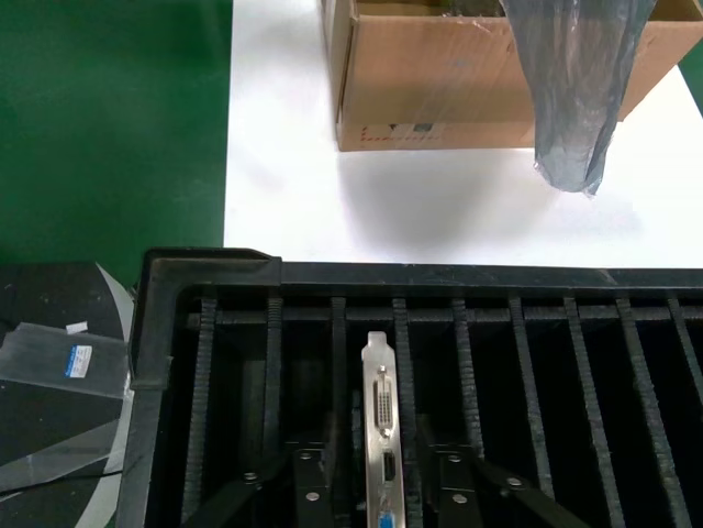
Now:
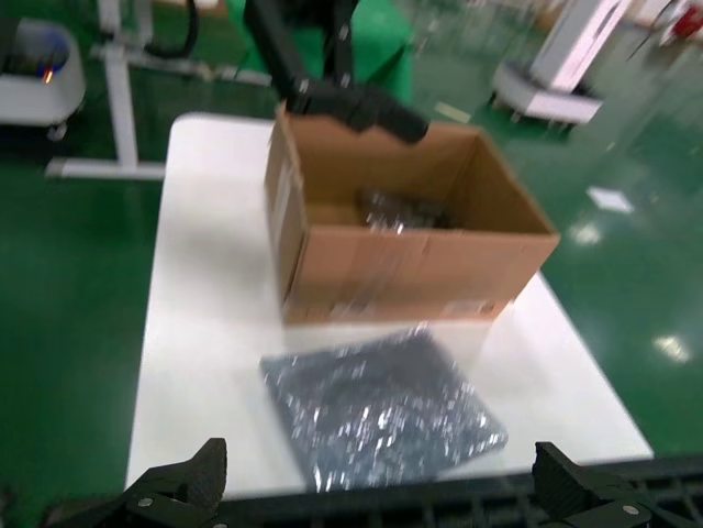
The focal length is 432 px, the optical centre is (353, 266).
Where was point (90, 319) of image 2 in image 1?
[182, 145]
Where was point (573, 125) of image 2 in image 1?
out of view
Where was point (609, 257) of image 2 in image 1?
out of view
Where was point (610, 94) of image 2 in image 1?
out of view
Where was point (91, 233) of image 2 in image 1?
[173, 57]
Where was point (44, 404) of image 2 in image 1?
[154, 220]
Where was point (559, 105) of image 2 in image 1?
out of view
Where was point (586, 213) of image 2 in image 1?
out of view
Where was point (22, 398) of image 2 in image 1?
[136, 215]
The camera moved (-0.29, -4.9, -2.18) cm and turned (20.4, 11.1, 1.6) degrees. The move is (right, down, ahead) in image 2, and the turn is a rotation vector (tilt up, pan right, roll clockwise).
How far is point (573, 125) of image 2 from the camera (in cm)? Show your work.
Same point in image 1: out of view, so can't triangulate
Depth ≈ 322.8 cm
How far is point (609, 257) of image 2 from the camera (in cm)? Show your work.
Same point in image 1: out of view, so can't triangulate
Depth ≈ 214.5 cm
